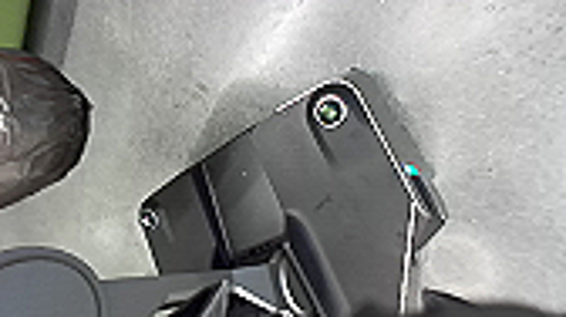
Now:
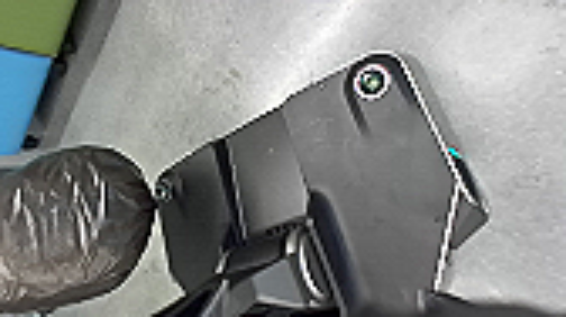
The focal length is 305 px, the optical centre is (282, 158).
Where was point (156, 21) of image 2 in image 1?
[114, 38]
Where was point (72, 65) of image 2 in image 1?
hidden
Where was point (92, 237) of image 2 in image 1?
hidden
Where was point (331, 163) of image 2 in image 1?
[302, 188]
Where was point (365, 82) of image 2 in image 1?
[324, 112]
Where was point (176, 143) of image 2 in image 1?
[154, 159]
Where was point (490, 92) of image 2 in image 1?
[443, 94]
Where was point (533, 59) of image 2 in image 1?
[479, 60]
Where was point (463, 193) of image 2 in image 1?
[419, 213]
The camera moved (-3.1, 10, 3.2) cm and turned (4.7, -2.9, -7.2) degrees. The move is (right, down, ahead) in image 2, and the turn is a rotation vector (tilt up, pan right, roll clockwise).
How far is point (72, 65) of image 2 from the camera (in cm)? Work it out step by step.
Same point in image 1: hidden, so can't triangulate
Depth ≈ 146.8 cm
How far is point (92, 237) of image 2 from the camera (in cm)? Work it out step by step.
Same point in image 1: hidden, so can't triangulate
Depth ≈ 46.1 cm
